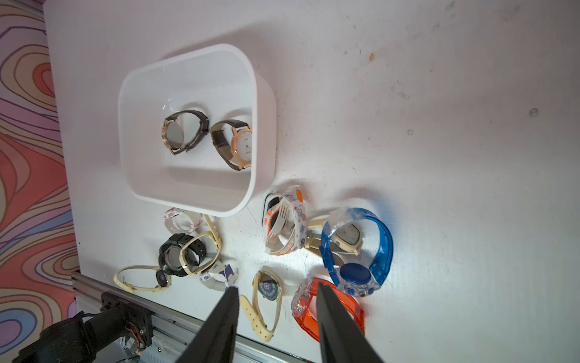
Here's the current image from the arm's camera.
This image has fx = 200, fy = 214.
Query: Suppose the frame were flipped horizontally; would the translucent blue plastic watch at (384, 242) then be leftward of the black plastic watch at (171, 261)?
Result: yes
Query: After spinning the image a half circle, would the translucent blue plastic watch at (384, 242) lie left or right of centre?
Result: left
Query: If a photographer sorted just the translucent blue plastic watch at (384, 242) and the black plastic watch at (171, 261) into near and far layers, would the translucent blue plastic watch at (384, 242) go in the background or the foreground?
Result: the foreground
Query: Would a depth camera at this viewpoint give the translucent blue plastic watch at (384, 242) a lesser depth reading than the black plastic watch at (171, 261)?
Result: yes
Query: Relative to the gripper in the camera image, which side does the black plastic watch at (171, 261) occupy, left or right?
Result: left
